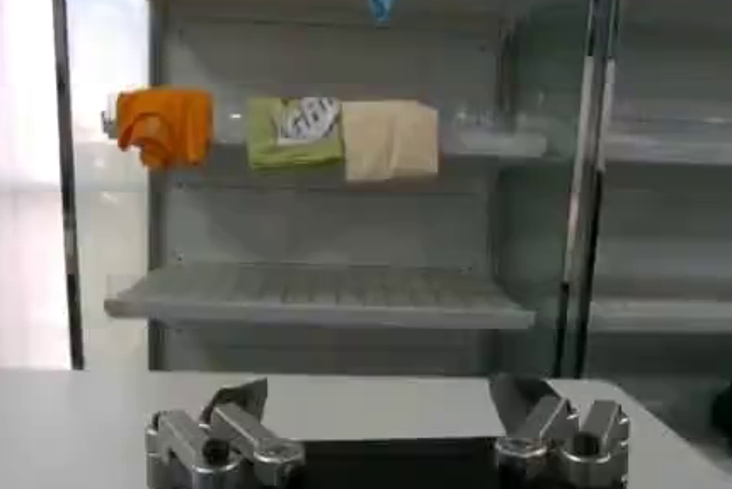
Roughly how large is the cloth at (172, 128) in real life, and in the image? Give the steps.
Physical size ≈ 18.3 cm
Edges: (118, 128), (211, 128)
Apparent size = 211 - 118 = 93 px
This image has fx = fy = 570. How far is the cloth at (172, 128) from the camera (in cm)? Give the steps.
Distance = focal length · physical size / apparent size = 570 · 18.3 / 93 = 112.2 cm
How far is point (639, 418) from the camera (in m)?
0.577
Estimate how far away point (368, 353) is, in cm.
156.3
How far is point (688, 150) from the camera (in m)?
1.163
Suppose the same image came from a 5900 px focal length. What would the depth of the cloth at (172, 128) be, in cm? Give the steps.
Distance = focal length · physical size / apparent size = 5900 · 18.3 / 93 = 1161.0 cm
